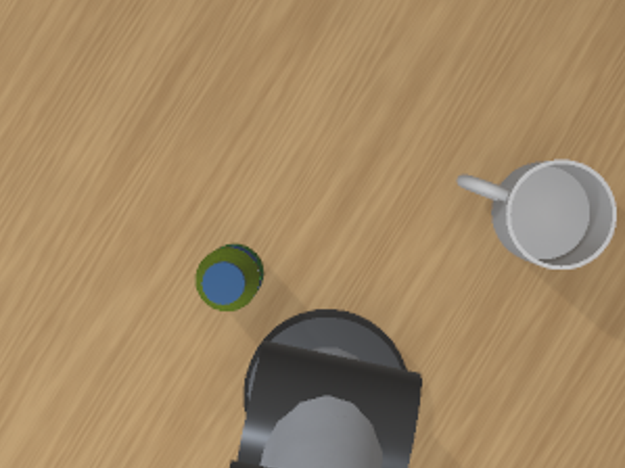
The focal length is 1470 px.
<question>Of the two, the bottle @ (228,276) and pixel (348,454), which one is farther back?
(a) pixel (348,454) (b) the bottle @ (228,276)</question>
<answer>(b) the bottle @ (228,276)</answer>
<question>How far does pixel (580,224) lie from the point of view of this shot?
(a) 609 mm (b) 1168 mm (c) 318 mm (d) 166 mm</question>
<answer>(b) 1168 mm</answer>
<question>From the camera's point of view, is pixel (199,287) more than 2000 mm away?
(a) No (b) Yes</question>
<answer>(a) No</answer>
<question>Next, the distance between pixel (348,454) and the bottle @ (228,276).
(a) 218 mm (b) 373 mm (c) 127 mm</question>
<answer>(a) 218 mm</answer>
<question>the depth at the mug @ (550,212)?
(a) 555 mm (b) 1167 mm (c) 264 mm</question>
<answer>(b) 1167 mm</answer>
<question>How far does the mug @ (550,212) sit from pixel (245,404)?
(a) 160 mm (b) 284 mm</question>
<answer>(b) 284 mm</answer>
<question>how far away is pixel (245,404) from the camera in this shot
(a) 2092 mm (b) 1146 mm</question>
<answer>(b) 1146 mm</answer>
